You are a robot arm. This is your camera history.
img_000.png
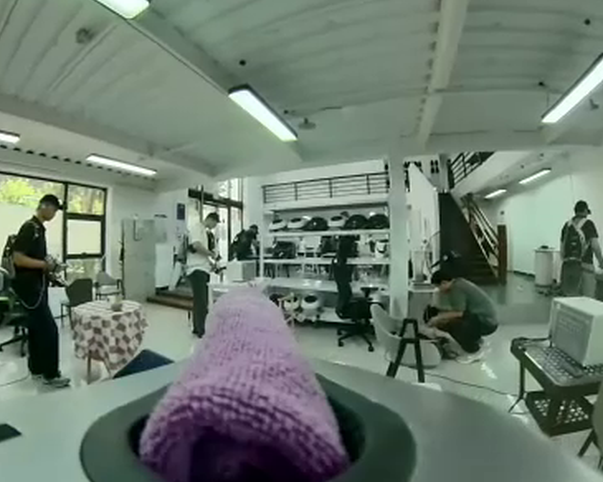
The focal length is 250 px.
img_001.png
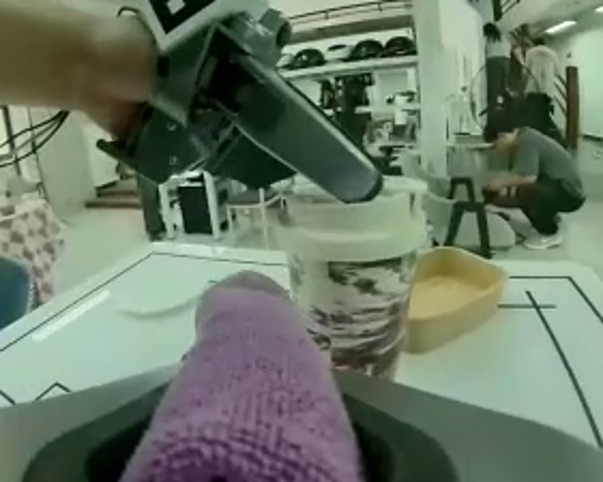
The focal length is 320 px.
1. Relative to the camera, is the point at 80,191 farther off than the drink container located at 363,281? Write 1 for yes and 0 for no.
1
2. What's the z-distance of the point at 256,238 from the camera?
Around 298 centimetres.
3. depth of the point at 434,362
Around 34 centimetres.
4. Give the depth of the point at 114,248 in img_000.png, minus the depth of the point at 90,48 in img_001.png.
445 centimetres.
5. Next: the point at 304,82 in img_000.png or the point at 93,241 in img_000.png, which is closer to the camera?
The point at 304,82 in img_000.png.
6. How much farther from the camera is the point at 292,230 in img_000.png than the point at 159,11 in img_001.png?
396 centimetres.
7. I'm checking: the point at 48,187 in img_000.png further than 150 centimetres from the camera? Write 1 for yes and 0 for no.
1
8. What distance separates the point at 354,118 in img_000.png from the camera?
Around 333 centimetres.
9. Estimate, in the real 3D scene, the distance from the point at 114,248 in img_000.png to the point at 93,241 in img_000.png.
Around 52 centimetres.
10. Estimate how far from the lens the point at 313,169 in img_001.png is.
Around 18 centimetres.
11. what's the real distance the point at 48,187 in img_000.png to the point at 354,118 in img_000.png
Around 574 centimetres.
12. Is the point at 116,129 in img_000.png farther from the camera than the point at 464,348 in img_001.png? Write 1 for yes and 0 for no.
1
